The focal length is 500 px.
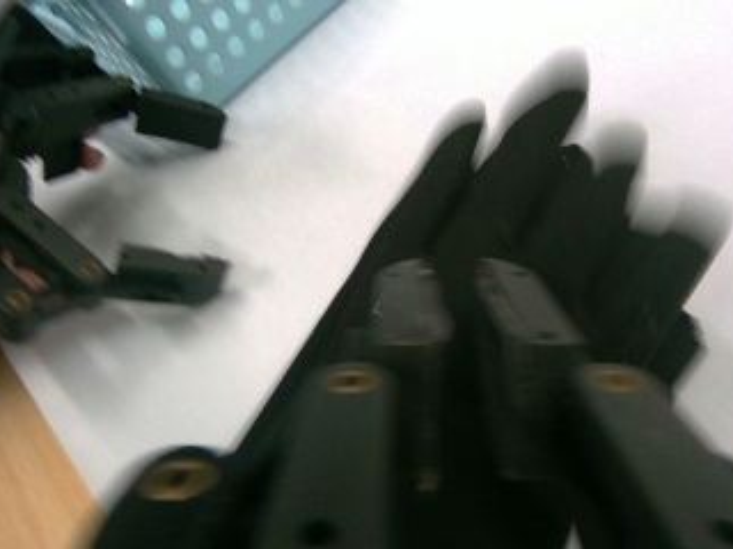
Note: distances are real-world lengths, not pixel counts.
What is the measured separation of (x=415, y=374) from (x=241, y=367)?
133mm

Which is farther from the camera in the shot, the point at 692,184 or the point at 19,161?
the point at 19,161

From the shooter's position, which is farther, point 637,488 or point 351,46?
point 351,46

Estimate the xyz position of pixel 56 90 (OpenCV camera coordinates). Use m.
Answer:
(-0.130, -0.077, 0.220)

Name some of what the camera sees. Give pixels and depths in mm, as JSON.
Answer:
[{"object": "black gloves", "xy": [544, 184], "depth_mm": 185}]

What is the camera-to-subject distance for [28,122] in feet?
0.670

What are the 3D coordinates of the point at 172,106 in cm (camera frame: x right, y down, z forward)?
(-9.2, -8.0, 24.5)

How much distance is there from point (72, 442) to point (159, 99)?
154 millimetres

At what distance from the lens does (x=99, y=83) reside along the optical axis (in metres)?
0.234

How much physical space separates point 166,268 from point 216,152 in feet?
0.325

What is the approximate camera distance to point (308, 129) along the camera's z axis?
254 millimetres

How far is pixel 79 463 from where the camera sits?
0.648 feet

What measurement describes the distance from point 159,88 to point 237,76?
0.138 ft

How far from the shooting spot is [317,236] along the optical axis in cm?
21.6

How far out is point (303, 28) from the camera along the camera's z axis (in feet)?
0.967

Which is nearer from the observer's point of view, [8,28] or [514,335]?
[514,335]

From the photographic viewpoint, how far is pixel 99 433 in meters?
0.201

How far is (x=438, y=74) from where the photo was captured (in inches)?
9.60
